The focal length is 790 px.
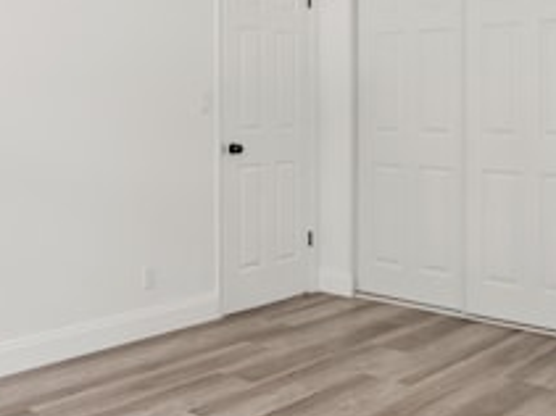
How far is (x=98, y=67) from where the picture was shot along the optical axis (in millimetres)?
3973

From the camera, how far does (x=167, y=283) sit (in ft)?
14.6

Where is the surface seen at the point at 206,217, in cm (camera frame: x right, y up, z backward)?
(-43, -4, -463)

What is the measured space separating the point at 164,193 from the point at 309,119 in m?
1.33

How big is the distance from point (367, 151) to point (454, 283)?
101 cm

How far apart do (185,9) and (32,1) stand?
0.98 metres

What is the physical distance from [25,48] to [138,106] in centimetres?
73

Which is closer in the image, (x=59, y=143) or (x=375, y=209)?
(x=59, y=143)

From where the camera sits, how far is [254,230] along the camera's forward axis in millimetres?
4939

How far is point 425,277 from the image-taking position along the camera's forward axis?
5017mm

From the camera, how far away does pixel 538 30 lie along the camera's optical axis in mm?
4394

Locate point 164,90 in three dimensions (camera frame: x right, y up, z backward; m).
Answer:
(-0.64, 0.66, -4.32)

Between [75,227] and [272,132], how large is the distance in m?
1.55

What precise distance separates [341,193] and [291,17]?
122 cm

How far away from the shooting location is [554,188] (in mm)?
4433

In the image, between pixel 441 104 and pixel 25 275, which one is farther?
pixel 441 104

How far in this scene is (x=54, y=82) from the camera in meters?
3.79

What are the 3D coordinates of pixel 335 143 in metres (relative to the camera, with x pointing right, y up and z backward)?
(0.38, 0.45, -5.28)

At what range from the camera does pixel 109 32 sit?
13.2 ft

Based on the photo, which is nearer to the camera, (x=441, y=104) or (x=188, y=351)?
(x=188, y=351)

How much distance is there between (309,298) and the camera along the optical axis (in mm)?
5266
